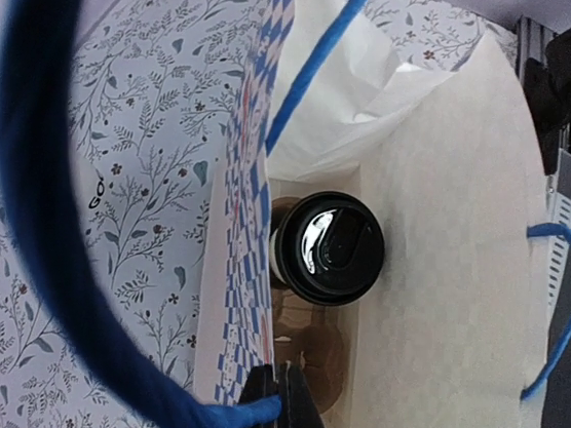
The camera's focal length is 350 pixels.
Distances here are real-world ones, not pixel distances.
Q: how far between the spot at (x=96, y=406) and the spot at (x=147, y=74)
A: About 18.7 inches
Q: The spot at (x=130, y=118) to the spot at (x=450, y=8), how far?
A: About 21.4 inches
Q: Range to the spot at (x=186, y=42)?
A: About 19.0 inches
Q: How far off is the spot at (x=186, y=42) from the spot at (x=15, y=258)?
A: About 16.6 inches
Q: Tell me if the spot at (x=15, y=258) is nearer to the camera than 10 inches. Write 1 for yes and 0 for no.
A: 0
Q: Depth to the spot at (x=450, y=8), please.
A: About 18.7 inches
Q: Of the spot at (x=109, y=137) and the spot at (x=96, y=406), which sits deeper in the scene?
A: The spot at (x=109, y=137)
